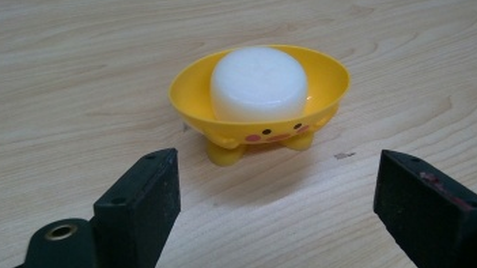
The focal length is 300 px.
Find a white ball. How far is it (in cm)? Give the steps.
Position in the image: (260, 78)
Edges: (211, 84), (306, 84)
Span in the image = 306 - 211 = 95 px
Real span ≈ 6.2 cm
Depth = focal length · real span / span in the image = 300 · 6.2 / 95 = 19.6 cm
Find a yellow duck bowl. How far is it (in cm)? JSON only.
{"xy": [230, 135], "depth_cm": 18.5}
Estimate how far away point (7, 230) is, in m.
0.184
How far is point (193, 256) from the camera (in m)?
0.184
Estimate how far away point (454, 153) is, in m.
0.250
